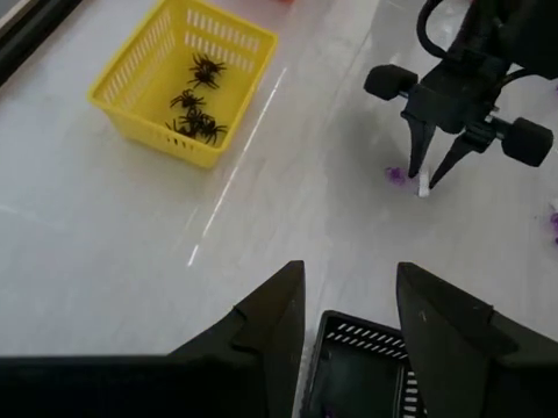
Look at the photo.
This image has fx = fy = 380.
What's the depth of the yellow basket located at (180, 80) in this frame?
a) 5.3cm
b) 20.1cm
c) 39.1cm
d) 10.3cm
c) 39.1cm

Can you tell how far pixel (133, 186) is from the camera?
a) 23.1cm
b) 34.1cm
b) 34.1cm

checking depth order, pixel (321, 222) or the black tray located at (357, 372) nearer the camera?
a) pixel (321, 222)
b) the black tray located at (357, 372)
b) the black tray located at (357, 372)

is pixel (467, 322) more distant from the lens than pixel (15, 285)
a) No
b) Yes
a) No

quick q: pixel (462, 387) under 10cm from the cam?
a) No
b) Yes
b) Yes

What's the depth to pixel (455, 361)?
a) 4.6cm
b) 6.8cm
b) 6.8cm

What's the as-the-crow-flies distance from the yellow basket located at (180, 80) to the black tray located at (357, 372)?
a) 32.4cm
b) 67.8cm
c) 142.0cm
a) 32.4cm

